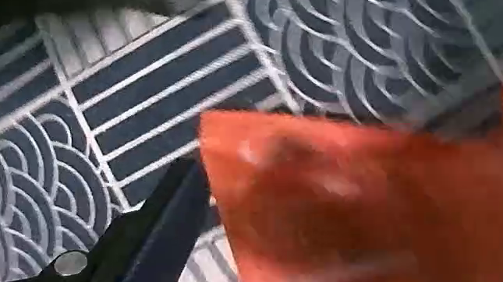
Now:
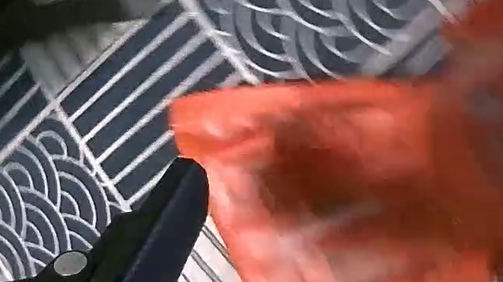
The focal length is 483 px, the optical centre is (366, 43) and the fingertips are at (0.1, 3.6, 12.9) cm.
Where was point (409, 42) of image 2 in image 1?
[459, 96]
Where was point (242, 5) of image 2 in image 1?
[294, 24]
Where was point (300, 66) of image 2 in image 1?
[346, 101]
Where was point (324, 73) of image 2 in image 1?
[370, 113]
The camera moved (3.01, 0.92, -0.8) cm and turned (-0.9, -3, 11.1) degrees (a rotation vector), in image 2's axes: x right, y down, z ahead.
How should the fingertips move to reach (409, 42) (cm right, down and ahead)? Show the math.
Same point in image 1: (459, 96)
Lens distortion: small
Corrected for the turn = (459, 96) rotated by (0.9, 3, -11.1) degrees = (493, 67)
Disparity in x = 493 - 409 = 84 px
Pixels from centre = 493 - 366 = 127 px
Depth = (focal length * move right - pixels from centre * move ahead) / disparity = (483 * 3.01 - 127 * (-0.8)) / 84 = (1453.83 - (-101.6)) / 84 = 1555.43 / 84 = 18.5 cm
Right of the camera = (x - centre x) * depth / focal length = (409 - 366) * 18.5 / 483 = 1.6 cm
Down from the camera = (y - centre y) * depth / focal length = (42 - 43) * 18.5 / 483 = 0.0 cm
From the fingertips = (right, down, depth) - fingertips = (1.6, 0.0, 18.5) - (0.1, 3.6, 12.9) = (1.5, -3.6, 5.6) cm
Is that point where the fingertips would close? no
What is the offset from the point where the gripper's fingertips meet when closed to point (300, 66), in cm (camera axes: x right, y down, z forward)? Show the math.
Same point in image 1: (346, 101)
Lens distortion: small
Corrected for the turn = (346, 101) rotated by (0.9, 3, -11.1) degrees = (382, 94)
Disparity in x = 382 - 300 = 82 px
Pixels from centre = 382 - 366 = 16 px
Depth = (focal length * move right - pixels from centre * move ahead) / disparity = (483 * 3.01 - 16 * (-0.8)) / 82 = (1453.83 - (-12.8)) / 82 = 1466.63 / 82 = 17.9 cm
Right of the camera = (x - centre x) * depth / focal length = (300 - 366) * 17.9 / 483 = -2.4 cm
Down from the camera = (y - centre y) * depth / focal length = (66 - 43) * 17.9 / 483 = 0.9 cm
From the fingertips = (right, down, depth) - fingertips = (-2.4, 0.9, 17.9) - (0.1, 3.6, 12.9) = (-2.5, -2.7, 5.0) cm
Is that point where the fingertips would close? no
